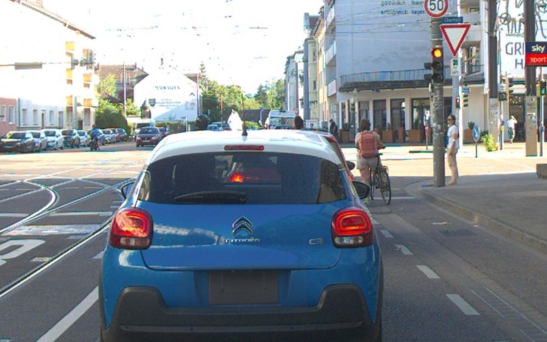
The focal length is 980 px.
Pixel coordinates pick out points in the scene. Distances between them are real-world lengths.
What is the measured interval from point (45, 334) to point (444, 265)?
5.14m

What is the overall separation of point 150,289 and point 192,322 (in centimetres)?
30

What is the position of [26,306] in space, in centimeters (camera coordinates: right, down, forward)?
(-213, 112, 878)

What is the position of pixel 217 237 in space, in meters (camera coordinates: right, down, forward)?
(-0.31, 0.36, 5.61)

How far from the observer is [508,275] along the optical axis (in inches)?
396

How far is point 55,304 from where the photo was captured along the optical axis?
876 cm

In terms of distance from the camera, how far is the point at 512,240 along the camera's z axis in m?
13.0

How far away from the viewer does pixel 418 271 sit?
10.5 meters

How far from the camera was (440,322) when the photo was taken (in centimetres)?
785

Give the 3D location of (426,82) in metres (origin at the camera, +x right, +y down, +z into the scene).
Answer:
(11.51, -6.35, 73.52)

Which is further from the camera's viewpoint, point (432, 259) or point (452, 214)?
point (452, 214)

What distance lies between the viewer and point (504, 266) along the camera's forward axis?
10.7 metres

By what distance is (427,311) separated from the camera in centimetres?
831

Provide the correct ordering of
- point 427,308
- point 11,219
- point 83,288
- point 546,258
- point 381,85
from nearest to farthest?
point 427,308 → point 83,288 → point 546,258 → point 11,219 → point 381,85

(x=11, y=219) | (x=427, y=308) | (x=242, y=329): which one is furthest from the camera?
(x=11, y=219)

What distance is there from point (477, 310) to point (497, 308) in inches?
12.8

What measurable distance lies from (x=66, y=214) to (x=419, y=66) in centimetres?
5870

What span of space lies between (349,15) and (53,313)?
6673 centimetres

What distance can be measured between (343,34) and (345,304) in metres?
69.1

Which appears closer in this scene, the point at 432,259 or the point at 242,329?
the point at 242,329

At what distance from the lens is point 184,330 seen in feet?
18.1

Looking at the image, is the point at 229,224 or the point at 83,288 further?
the point at 83,288

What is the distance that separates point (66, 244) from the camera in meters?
13.1
